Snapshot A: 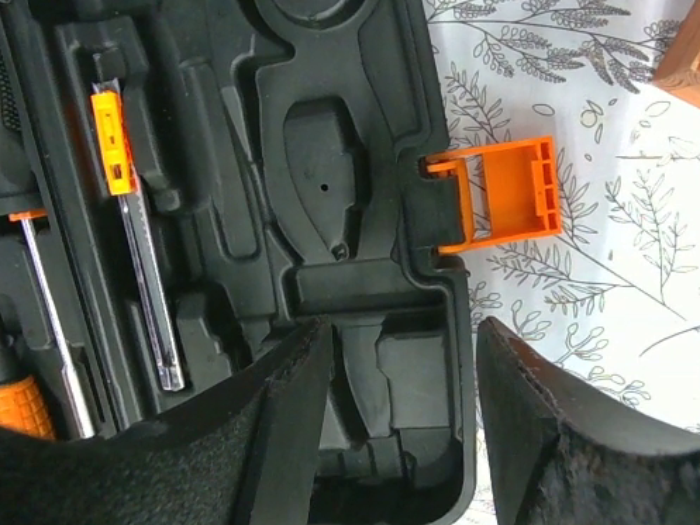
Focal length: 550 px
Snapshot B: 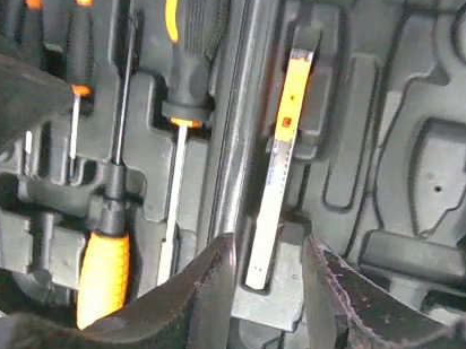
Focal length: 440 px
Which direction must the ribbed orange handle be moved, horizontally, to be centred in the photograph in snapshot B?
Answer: right
